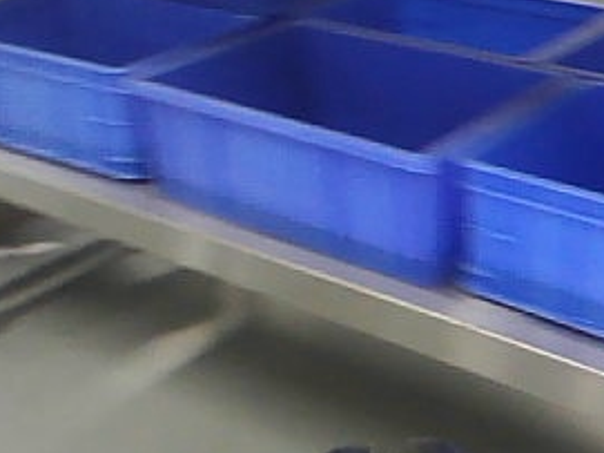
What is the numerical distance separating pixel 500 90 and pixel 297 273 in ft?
1.25

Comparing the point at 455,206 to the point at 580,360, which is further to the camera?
the point at 455,206

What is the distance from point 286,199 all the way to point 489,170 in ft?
0.96

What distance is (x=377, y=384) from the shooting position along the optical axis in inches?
68.97

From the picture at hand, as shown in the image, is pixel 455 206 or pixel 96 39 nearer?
pixel 455 206

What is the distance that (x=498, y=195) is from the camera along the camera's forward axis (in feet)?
3.75

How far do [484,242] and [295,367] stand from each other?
2.278 ft

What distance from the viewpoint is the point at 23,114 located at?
64.38 inches

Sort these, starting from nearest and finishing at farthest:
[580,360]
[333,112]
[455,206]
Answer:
[580,360]
[455,206]
[333,112]

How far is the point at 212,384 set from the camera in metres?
1.78

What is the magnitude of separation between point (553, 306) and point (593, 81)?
1.119ft

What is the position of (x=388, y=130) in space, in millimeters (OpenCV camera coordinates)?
(124, -138, 1586)

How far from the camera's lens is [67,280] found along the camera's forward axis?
82.64 inches

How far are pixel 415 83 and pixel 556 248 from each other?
46.7 centimetres

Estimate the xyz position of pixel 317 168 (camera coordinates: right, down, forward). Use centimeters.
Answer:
(1.7, -6.7, 127.5)

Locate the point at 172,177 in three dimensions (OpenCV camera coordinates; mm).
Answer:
(-172, -64, 1473)

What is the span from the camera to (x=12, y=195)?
5.335ft

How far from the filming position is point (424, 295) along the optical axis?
1224 mm

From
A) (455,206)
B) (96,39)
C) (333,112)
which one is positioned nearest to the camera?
(455,206)

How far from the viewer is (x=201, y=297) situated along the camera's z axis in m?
2.02

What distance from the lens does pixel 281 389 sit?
1.76 meters

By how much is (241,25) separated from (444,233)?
23.69 inches

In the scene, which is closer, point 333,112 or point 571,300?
point 571,300
